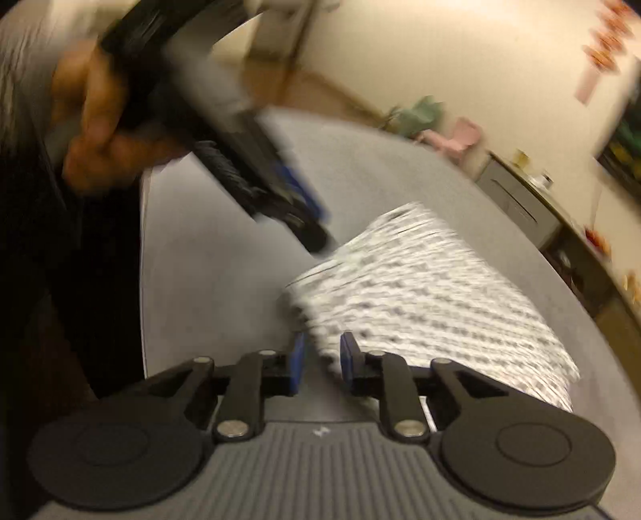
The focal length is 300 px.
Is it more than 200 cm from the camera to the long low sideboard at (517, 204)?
no

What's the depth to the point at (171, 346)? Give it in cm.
15.9 cm

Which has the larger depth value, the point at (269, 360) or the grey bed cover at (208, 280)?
the grey bed cover at (208, 280)

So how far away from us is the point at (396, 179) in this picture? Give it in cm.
45.8 cm

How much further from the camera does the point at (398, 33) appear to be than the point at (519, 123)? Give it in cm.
74.7 cm

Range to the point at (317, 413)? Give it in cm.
16.5 cm

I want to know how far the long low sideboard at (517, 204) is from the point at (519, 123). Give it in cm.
73.0 cm

